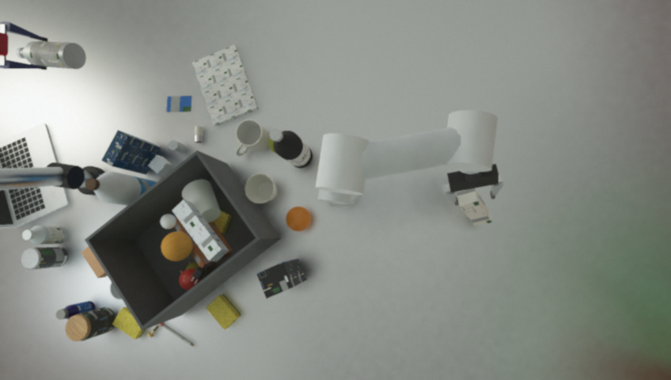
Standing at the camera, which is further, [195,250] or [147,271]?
[147,271]

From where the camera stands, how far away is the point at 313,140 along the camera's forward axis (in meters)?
1.375

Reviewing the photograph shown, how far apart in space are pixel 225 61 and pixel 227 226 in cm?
53.6

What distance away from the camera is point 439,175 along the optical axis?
1.313 metres

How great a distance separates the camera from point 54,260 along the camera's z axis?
4.532 feet

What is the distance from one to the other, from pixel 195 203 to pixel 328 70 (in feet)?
1.917

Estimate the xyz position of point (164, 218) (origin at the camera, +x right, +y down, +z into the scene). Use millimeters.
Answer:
(-487, 80, 1240)

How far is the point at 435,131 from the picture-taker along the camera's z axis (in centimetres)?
83.1

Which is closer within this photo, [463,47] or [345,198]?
[345,198]

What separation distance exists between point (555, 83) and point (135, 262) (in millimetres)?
1372

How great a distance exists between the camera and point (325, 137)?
81.9cm

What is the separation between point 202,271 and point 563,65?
1.215m

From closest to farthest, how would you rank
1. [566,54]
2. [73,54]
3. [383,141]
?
[383,141] < [73,54] < [566,54]

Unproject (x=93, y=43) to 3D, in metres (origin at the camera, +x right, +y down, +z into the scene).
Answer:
(-0.838, -0.506, 1.513)

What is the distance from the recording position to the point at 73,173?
1.307 m

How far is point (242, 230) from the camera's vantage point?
1.372 metres

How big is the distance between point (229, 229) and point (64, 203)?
579 mm

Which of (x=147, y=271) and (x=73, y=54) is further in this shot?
(x=147, y=271)

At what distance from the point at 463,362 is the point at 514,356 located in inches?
5.65

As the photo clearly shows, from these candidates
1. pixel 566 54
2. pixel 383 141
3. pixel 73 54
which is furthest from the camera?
pixel 566 54

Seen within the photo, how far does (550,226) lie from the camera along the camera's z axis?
1257 mm

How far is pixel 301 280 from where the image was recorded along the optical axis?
4.118 ft

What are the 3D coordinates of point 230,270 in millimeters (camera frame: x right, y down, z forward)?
(-301, 231, 1255)
